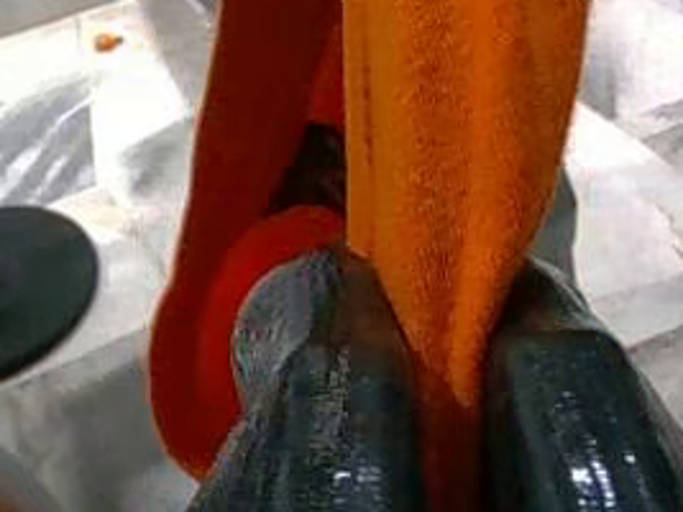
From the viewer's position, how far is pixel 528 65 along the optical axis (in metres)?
0.08

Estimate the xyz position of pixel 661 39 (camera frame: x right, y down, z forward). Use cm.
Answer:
(44.4, -30.0, 144.8)

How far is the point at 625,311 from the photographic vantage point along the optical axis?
111.6cm

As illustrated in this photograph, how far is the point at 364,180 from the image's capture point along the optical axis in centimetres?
8.2

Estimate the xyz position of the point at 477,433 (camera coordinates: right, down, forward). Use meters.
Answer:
(0.009, 0.012, 0.072)

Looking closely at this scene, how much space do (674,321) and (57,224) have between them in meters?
0.76

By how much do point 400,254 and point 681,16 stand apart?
1.52m

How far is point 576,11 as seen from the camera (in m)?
0.08

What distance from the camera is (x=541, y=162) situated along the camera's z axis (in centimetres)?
7.6

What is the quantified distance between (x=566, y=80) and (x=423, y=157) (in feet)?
0.04

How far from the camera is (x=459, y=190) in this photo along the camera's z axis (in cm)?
7.6

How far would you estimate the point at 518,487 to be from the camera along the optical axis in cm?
6.4

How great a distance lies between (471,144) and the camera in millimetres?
76

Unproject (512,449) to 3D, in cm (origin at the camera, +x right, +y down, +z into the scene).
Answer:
(1.1, 1.2, 6.5)

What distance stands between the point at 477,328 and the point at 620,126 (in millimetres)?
1315

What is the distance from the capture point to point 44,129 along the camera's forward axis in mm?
1512
